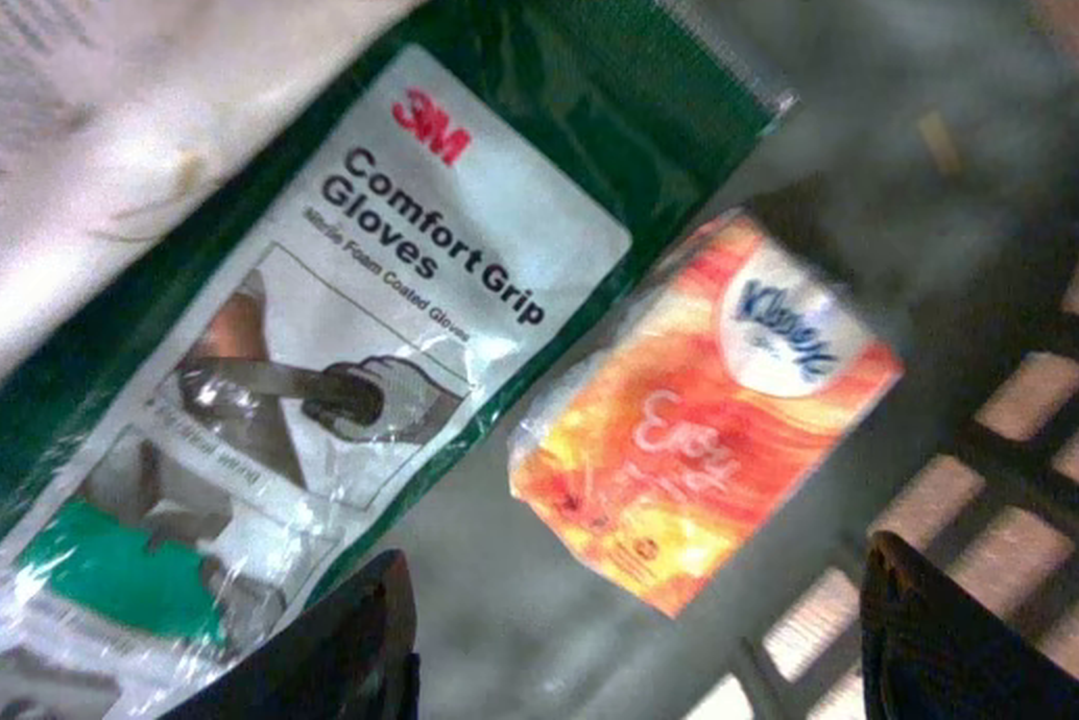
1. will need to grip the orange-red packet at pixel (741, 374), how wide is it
4.8 centimetres
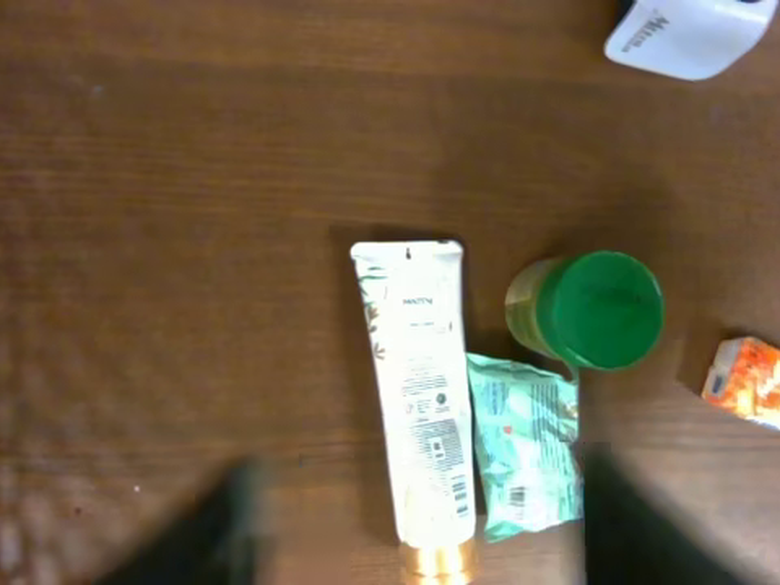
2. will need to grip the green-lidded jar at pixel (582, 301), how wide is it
6.1 centimetres
